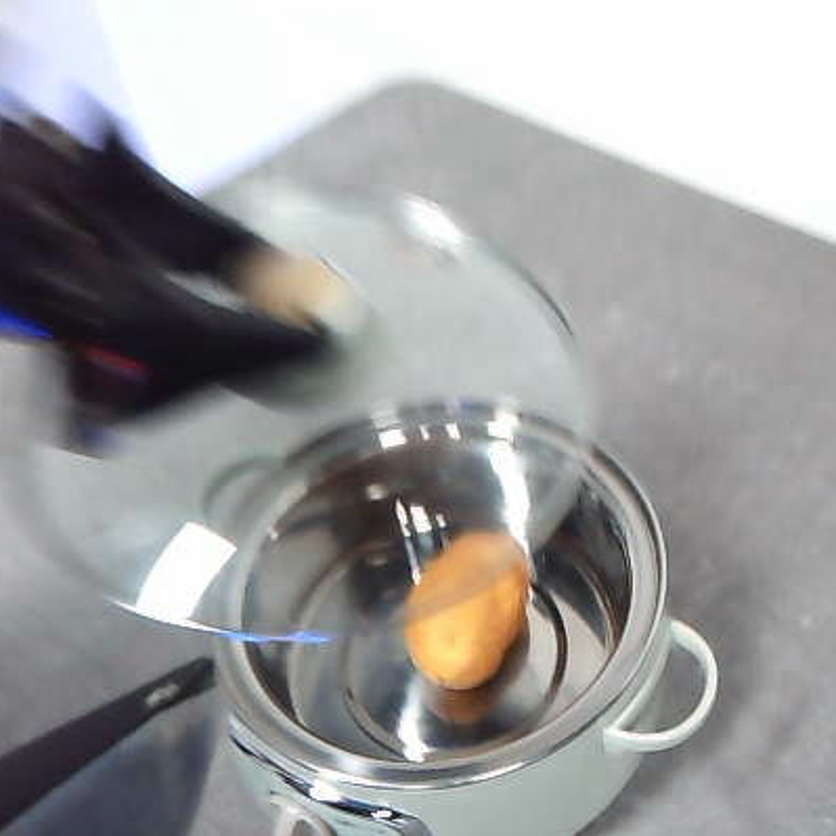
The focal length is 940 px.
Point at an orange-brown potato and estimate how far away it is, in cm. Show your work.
Position in the image: (470, 596)
Endpoints: (428, 675), (509, 536)
Size in pixels = sqrt((509 - 428)^2 + (675 - 536)^2) = 161 px
Physical size: about 9.1 cm
Distance = focal length * physical size / size in pixels = 940 * 9.1 / 161 = 53.1 cm
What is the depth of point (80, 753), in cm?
9.7
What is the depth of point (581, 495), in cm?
53.6
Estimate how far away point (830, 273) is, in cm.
83.9
